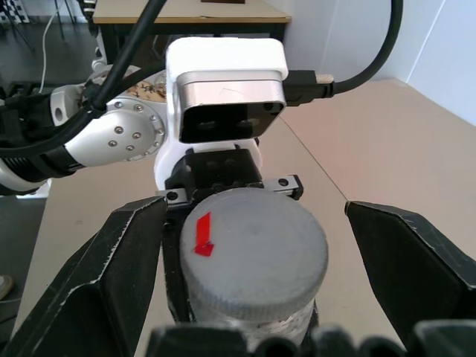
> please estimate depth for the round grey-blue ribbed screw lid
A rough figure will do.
Around 89 millimeters.
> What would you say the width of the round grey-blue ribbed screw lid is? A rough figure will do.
Around 46 millimeters.
